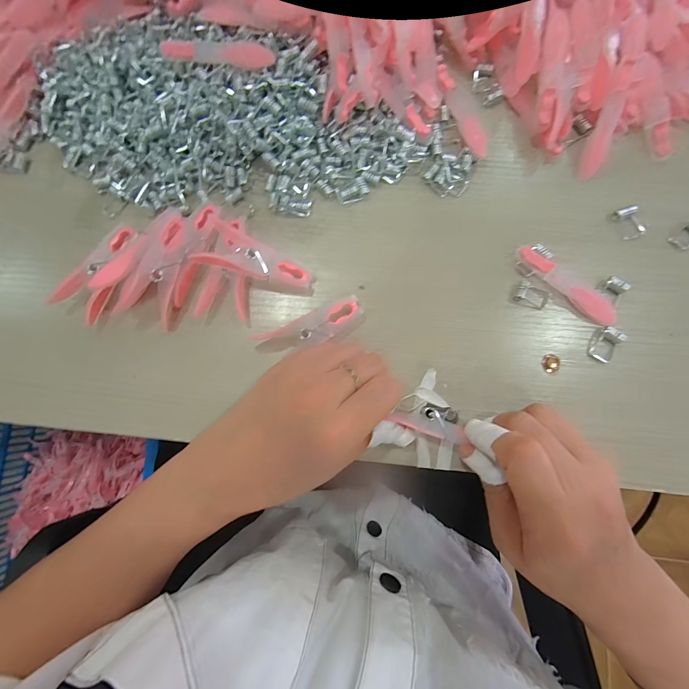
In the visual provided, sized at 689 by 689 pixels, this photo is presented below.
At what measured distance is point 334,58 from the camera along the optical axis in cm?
22.5

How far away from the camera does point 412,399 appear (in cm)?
21.8

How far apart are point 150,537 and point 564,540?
8.52 inches

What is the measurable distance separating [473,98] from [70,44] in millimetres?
317

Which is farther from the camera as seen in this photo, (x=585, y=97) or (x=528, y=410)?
(x=585, y=97)

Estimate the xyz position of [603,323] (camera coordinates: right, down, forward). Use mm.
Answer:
(175, -14, 217)

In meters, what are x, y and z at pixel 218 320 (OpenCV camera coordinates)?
(-0.092, -0.018, 0.236)

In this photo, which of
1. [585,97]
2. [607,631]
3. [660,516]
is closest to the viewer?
[607,631]

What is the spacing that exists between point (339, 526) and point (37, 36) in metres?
0.482

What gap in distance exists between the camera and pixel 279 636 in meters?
0.161

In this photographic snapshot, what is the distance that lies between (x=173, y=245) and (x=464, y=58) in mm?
261

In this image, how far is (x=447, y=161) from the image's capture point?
23.4cm

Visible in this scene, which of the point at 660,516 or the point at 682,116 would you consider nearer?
the point at 682,116

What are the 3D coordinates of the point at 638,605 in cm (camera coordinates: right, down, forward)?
(15.6, 13.9, 17.1)

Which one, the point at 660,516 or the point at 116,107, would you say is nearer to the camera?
the point at 116,107

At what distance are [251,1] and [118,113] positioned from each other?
127 millimetres

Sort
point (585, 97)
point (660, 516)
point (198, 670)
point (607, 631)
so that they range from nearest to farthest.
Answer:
point (198, 670), point (607, 631), point (585, 97), point (660, 516)

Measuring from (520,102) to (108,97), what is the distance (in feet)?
1.034

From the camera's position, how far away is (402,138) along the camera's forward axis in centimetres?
23.5

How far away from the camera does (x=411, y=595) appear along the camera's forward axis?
0.208m

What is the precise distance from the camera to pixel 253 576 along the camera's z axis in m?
0.188

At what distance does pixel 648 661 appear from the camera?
0.167m

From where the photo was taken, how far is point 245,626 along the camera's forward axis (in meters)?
0.159
